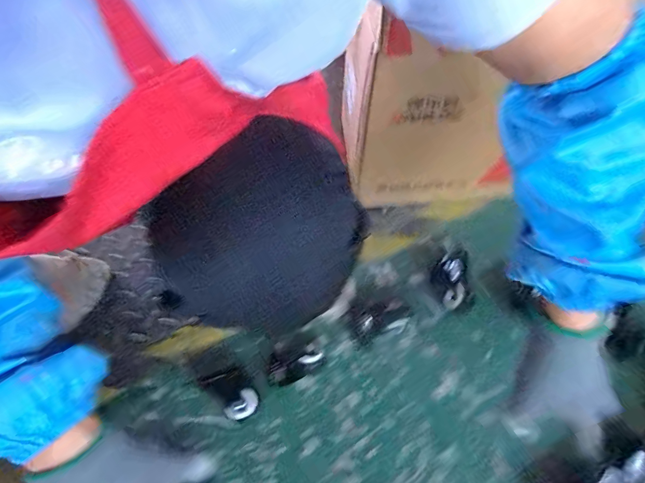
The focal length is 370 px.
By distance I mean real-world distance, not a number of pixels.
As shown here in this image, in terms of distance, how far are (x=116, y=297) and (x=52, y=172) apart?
454 mm

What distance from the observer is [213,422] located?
490 millimetres

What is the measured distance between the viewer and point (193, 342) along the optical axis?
1.806 ft

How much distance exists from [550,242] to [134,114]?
27.6 cm

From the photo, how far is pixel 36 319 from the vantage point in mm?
271

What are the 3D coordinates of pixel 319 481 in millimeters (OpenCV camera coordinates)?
(-4, 291, 455)

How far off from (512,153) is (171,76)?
24.1 cm

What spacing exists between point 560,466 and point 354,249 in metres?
0.37

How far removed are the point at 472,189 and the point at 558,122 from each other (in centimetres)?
37.5

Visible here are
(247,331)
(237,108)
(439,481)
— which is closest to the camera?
(237,108)

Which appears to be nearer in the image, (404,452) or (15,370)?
(15,370)

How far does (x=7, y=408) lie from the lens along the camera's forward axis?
24.2 centimetres

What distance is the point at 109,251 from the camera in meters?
0.62

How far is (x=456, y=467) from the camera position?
0.46m

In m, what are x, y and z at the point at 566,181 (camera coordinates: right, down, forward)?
(0.160, -0.040, 0.239)

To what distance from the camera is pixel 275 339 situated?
1.782ft

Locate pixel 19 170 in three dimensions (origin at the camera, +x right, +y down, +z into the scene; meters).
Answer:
(-0.138, -0.033, 0.169)

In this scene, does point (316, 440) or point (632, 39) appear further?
point (316, 440)

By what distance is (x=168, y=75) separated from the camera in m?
0.15

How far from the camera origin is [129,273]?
0.60 m

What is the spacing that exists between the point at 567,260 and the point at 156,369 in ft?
1.67

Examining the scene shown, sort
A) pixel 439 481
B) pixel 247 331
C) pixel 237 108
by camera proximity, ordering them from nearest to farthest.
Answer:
pixel 237 108 < pixel 439 481 < pixel 247 331

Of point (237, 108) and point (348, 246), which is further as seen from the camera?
point (348, 246)
